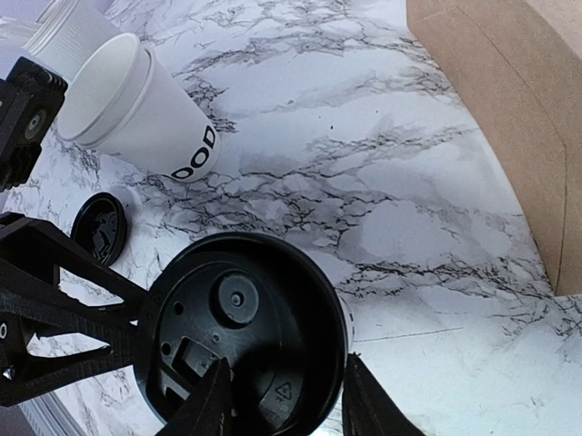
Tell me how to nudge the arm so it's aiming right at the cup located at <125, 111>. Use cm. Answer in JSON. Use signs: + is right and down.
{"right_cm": -9.8, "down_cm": -7.1}
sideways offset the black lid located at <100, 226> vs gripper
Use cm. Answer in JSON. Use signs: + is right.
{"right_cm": -20.8}
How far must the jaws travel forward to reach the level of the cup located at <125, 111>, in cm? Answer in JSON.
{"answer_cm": 12.0}
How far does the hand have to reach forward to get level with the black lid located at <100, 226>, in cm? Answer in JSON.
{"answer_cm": 21.8}
